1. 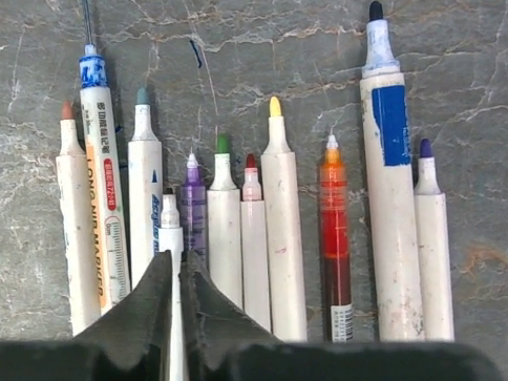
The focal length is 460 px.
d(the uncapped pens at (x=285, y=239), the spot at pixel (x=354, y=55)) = 73mm
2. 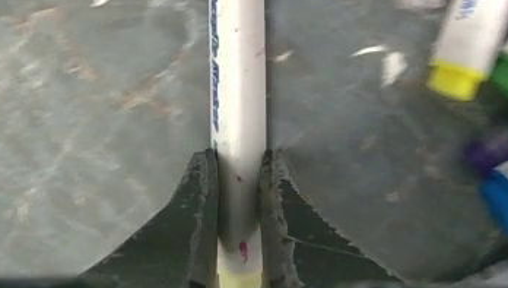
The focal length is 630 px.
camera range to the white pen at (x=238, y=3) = 137mm
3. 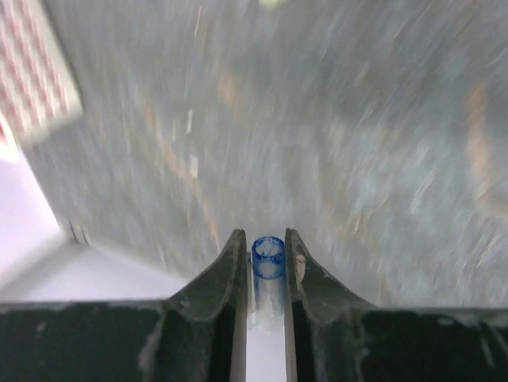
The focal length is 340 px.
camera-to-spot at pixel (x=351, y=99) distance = 222mm
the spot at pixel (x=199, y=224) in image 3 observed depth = 385mm
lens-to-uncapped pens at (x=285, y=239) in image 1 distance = 168mm
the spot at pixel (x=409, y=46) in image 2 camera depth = 150mm
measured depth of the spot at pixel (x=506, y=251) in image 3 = 221mm
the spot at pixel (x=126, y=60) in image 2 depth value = 152mm
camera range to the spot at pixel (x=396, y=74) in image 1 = 168mm
